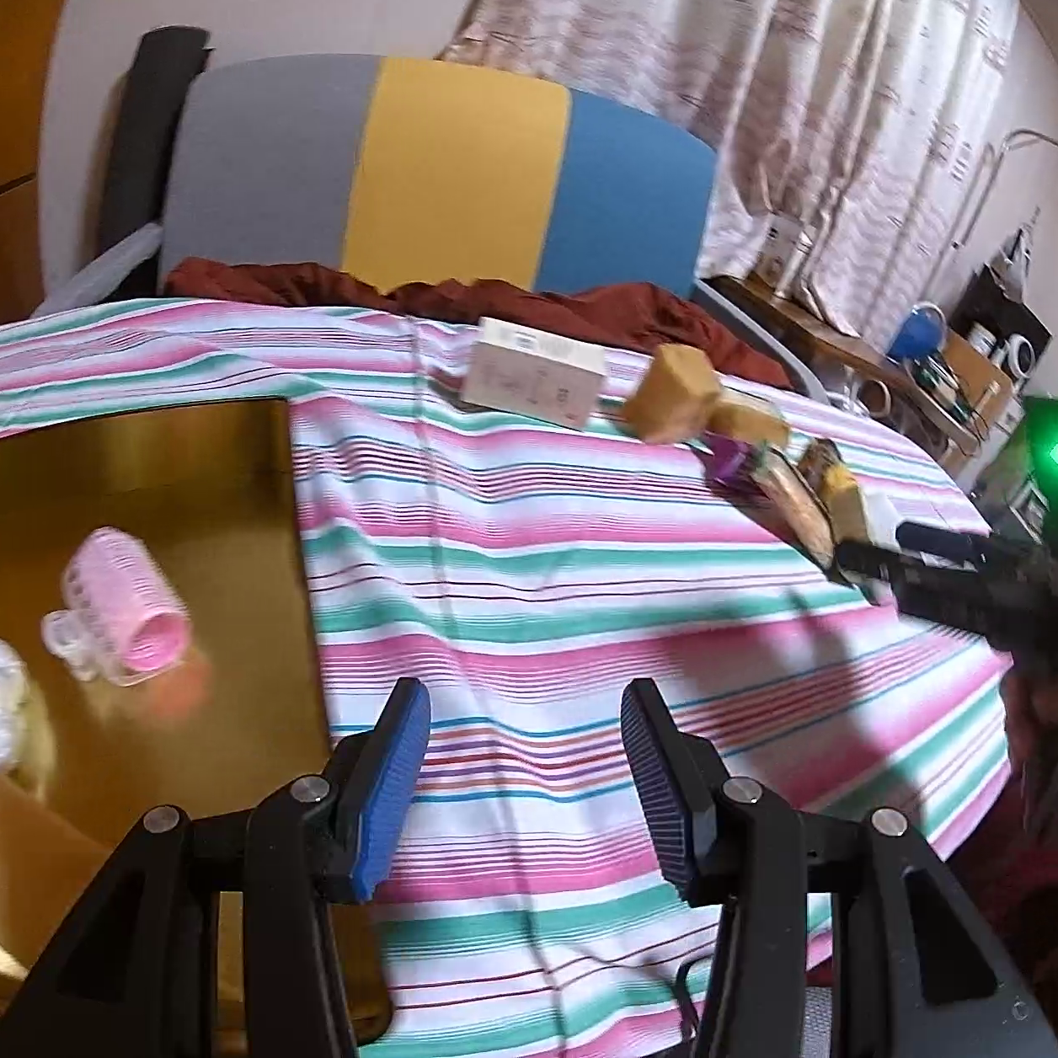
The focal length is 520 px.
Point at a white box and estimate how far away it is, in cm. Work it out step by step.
Pixel: (528, 371)
Endpoints: (470, 358), (600, 389)
Size in the image = sqrt((600 - 470)**2 + (389 - 358)**2) = 134 px
Physical size ~ 9.4 cm
Distance = focal length * physical size / size in the image = 520 * 9.4 / 134 = 36.5 cm
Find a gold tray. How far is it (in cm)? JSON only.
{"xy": [182, 756], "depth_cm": 15.7}
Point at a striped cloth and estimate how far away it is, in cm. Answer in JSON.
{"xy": [524, 565], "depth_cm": 27.3}
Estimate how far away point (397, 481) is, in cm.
28.0
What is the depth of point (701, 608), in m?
0.281
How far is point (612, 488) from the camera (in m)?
0.340
